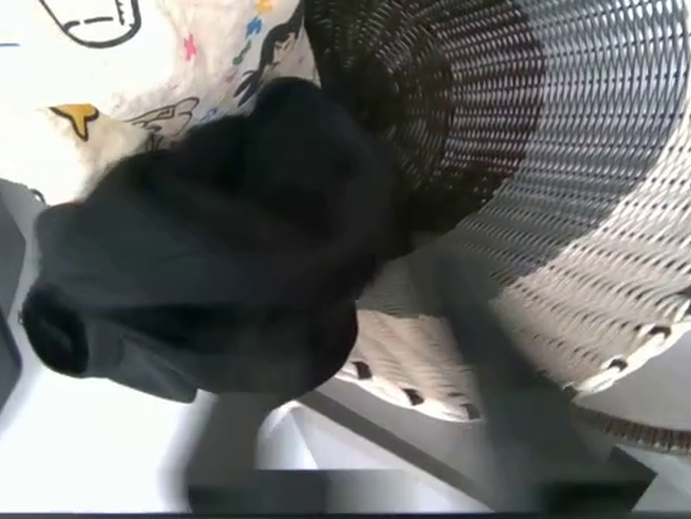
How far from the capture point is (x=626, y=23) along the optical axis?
0.446m

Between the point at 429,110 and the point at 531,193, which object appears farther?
the point at 429,110

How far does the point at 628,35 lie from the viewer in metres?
0.452

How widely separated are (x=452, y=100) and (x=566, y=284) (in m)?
0.352

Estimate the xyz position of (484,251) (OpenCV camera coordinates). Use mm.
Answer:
(139, -8, 475)

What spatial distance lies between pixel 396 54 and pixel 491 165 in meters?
0.186

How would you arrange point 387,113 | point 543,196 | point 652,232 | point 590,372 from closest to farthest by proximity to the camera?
point 590,372, point 652,232, point 543,196, point 387,113

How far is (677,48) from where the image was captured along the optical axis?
42.8 cm

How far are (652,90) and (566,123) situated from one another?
0.293 ft

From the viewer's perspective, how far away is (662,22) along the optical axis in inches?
16.70

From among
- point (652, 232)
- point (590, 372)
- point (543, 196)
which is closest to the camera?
point (590, 372)

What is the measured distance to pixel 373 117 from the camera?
0.614 metres

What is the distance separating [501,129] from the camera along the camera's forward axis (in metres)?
0.594

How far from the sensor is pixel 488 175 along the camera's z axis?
58.4 cm

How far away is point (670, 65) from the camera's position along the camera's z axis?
0.440 m

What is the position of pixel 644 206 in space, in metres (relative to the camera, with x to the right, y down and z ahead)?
(0.258, -0.046, 0.411)

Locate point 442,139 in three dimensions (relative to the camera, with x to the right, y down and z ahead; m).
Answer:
(0.131, -0.165, 0.642)

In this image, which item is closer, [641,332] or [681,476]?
[641,332]

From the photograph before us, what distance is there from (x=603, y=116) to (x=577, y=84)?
5.0 centimetres

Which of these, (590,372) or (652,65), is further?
(652,65)

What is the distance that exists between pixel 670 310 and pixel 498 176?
30.4 cm

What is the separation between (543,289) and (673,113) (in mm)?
228

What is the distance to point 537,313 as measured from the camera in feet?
1.137
